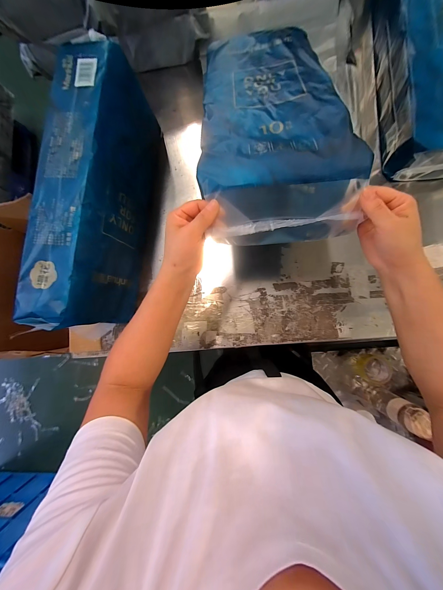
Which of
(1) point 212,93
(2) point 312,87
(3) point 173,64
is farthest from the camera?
(3) point 173,64

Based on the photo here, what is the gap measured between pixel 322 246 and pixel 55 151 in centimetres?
59.4

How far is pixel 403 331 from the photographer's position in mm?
301

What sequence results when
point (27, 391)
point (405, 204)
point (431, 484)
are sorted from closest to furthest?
point (431, 484) < point (405, 204) < point (27, 391)

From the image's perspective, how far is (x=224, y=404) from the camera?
0.284m

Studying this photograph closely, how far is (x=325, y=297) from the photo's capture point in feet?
1.799

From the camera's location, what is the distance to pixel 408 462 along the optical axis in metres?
0.205

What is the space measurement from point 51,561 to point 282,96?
60.0 centimetres

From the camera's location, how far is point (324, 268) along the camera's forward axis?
0.557 m

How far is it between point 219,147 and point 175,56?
549mm

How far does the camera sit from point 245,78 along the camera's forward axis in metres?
0.424

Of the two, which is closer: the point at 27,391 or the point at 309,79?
the point at 309,79

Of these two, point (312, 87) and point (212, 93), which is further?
point (212, 93)

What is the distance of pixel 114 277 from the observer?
0.486 meters

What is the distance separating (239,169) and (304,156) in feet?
0.272

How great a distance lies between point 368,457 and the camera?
0.690 ft

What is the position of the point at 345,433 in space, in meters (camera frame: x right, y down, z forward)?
(0.132, 0.147, 0.236)

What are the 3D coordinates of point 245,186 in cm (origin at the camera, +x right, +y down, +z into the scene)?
(2.9, -13.4, 27.1)

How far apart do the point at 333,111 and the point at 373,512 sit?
466mm

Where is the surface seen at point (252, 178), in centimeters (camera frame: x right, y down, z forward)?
(3.8, -14.3, 27.2)

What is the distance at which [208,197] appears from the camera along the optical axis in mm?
284

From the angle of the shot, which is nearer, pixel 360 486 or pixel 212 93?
pixel 360 486

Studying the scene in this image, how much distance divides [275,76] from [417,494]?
0.615 metres
